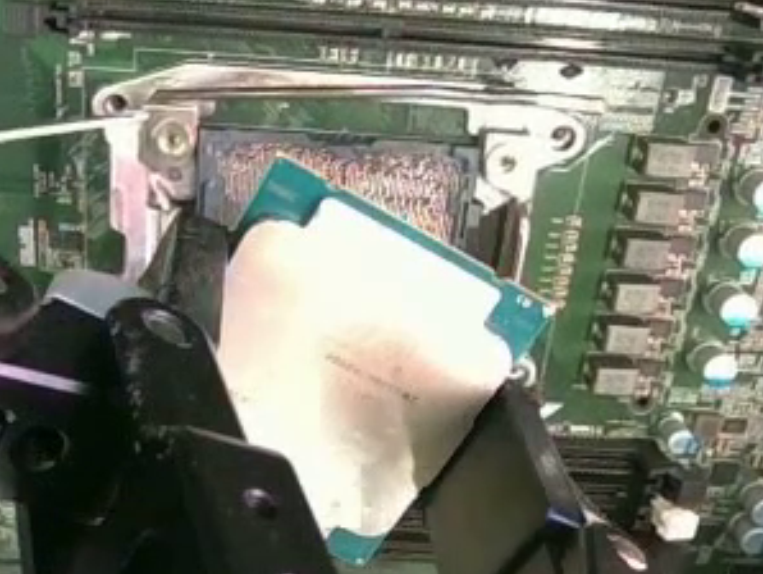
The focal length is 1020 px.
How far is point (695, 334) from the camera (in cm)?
23.8
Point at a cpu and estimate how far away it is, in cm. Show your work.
Position in the image: (372, 370)
Endpoints: (222, 291), (458, 440)
Apparent size = sqrt((458 - 222)**2 + (440 - 291)**2) = 279 px
Physical size ~ 4.1 cm
Distance from the camera = focal length * physical size / apparent size = 1020 * 4.1 / 279 = 15.0 cm
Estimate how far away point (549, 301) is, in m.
0.234
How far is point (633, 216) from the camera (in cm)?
21.8
